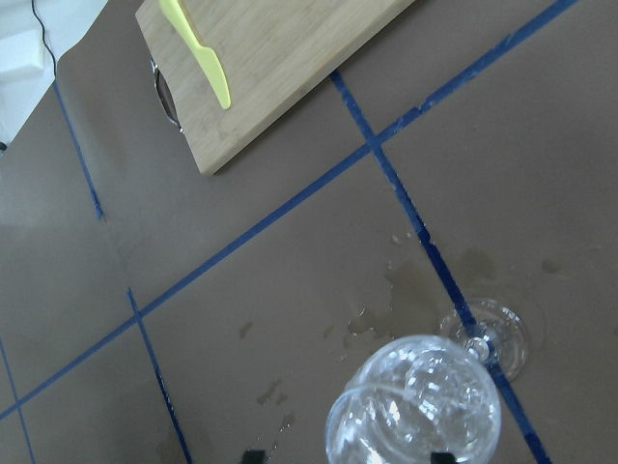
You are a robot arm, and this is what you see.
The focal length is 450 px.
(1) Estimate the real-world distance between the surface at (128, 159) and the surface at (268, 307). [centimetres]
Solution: 29.7 centimeters
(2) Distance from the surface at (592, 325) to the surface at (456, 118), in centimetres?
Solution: 18.8 centimeters
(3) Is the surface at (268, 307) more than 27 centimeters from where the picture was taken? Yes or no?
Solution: Yes
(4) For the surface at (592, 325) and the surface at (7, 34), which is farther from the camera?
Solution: The surface at (7, 34)
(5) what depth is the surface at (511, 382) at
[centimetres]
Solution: 35.3 centimeters
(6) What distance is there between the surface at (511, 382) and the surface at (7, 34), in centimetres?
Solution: 116.7 centimeters
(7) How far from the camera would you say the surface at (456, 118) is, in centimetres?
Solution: 37.0 centimeters
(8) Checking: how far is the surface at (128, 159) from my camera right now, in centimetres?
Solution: 60.6 centimeters
